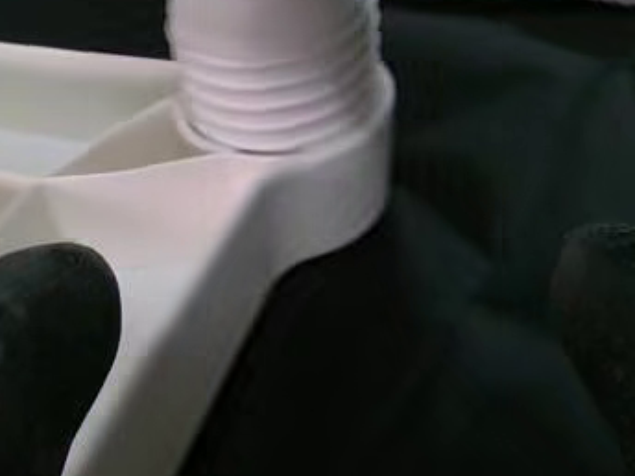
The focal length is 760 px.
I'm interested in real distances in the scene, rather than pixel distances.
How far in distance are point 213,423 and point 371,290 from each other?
0.058 meters

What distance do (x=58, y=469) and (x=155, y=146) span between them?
0.136m

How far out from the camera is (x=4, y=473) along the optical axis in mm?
68

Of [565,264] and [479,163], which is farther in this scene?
[479,163]

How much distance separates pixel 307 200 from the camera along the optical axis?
0.636ft

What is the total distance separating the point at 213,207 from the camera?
7.40 inches

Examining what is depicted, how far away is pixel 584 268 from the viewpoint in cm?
9.5

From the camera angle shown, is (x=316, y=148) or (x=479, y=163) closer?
(x=316, y=148)

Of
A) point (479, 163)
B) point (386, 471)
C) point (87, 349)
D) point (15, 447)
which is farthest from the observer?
point (479, 163)

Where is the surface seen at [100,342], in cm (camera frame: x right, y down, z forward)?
(-2.9, 1.4, 9.7)

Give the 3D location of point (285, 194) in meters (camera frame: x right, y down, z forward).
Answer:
(-0.008, -0.011, 0.191)

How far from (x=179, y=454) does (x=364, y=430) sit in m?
0.045

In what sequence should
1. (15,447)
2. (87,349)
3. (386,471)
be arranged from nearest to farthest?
1. (15,447)
2. (87,349)
3. (386,471)

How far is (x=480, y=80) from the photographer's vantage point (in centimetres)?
26.7

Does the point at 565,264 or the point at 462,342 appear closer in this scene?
the point at 565,264

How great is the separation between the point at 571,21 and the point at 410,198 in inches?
4.33

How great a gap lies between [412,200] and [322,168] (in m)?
0.050

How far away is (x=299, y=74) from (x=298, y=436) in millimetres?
88

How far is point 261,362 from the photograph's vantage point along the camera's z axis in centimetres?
19.8

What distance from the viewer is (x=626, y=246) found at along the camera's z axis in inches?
3.53

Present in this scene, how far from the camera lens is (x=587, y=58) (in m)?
0.270

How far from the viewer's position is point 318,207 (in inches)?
7.70

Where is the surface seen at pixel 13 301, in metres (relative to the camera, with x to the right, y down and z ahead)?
(-0.030, 0.006, 0.073)
